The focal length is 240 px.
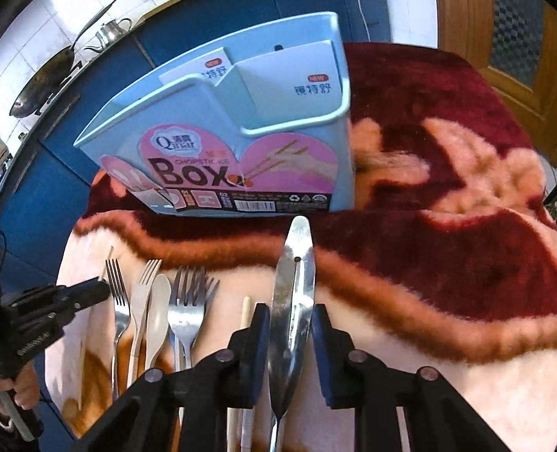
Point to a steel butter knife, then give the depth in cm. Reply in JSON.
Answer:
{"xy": [294, 284], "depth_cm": 11.4}

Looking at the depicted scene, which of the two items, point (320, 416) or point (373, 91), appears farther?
point (373, 91)

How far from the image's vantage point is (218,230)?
0.169 m

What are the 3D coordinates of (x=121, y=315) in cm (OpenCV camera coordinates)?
(-13.7, 7.2, 16.2)

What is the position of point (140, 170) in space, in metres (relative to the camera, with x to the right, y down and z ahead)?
(-0.092, -0.039, 0.138)

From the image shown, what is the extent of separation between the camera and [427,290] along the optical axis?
0.105m

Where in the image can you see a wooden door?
(522,39)

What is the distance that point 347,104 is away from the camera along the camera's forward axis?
0.092 m

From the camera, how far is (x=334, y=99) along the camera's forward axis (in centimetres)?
13.0

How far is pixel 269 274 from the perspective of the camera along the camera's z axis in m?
0.139

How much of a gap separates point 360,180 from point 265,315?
0.122m

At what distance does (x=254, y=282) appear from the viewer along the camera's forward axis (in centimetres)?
14.0

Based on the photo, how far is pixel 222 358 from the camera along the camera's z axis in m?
0.071

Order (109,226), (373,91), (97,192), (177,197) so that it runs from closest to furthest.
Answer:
1. (177,197)
2. (373,91)
3. (109,226)
4. (97,192)

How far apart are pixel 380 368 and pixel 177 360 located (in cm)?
11.8

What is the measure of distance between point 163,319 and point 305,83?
0.575ft

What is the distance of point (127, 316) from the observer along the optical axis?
0.523 feet

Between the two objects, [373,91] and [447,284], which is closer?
[447,284]

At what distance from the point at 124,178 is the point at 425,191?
0.225 m
